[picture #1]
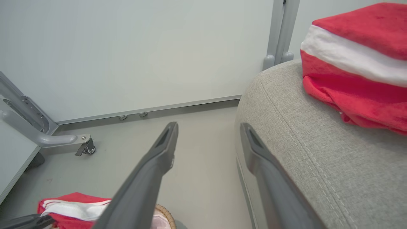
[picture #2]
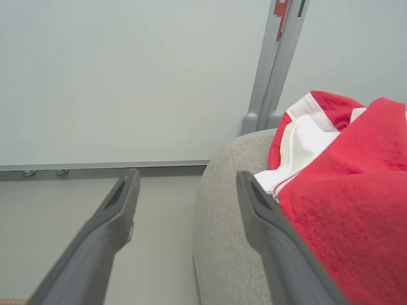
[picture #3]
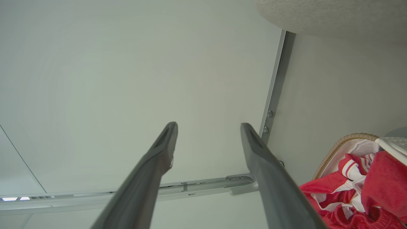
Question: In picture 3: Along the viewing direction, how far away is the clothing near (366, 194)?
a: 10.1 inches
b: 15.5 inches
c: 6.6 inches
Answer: a

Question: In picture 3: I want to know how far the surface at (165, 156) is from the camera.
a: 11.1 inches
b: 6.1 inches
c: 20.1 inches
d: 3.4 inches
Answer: d

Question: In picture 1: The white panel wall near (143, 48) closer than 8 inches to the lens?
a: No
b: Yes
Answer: a

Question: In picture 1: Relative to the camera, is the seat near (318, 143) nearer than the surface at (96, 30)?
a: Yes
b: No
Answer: a

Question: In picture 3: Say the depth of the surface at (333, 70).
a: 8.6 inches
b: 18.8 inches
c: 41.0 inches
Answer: b

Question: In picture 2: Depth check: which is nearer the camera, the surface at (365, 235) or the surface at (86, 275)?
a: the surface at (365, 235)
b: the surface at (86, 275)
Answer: b

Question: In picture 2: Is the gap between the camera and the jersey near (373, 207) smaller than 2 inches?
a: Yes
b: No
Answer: b

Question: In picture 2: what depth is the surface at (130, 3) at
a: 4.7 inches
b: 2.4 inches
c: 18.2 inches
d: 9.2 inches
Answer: c

